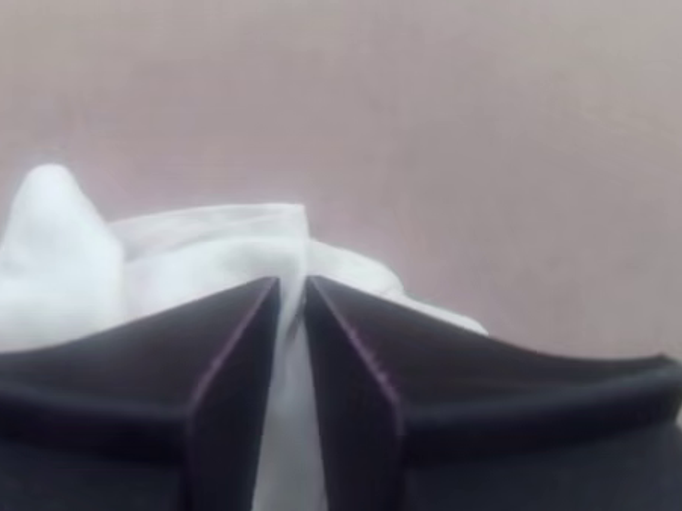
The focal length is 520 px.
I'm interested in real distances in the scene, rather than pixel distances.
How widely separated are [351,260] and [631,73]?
9.3 centimetres

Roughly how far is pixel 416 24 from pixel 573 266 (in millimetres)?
78

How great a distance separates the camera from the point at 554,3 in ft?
0.382

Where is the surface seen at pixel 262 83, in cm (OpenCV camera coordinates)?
(-2.1, -4.5, 13.0)

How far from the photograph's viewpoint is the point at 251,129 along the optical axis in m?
0.134

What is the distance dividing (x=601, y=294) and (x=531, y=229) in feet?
0.100

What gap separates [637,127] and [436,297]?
73mm

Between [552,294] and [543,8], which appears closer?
[543,8]

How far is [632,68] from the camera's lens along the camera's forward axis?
0.388ft

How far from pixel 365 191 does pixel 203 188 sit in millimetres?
44

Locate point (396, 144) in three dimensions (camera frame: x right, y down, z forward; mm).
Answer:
(15, -28, 131)

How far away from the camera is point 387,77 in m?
0.127

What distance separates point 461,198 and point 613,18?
0.214 feet

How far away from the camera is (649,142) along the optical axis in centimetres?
12.3

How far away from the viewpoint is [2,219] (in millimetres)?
152

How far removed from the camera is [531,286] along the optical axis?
138 mm

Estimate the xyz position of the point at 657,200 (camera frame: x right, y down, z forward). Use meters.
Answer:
(0.090, -0.011, 0.127)

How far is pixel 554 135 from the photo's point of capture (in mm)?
126

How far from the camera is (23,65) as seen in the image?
13.6cm
